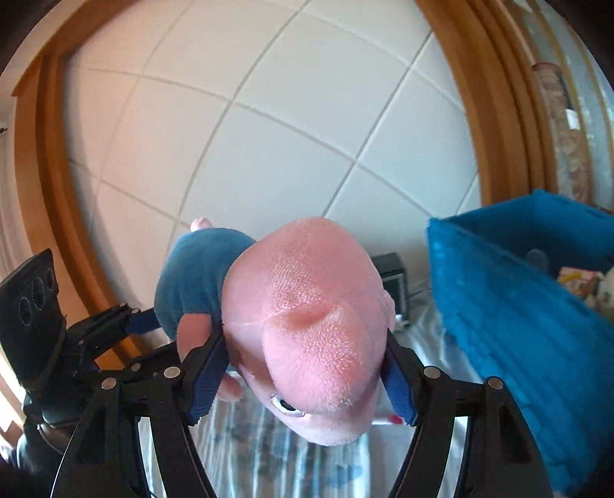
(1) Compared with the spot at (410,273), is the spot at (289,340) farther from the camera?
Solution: no
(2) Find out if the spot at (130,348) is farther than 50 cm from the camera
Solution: yes
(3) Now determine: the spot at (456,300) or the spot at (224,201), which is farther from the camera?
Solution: When the spot at (456,300) and the spot at (224,201) are compared by camera distance, the farther is the spot at (224,201).
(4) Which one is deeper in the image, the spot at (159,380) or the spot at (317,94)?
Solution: Of the spot at (317,94) and the spot at (159,380), the one with the larger depth is the spot at (317,94).
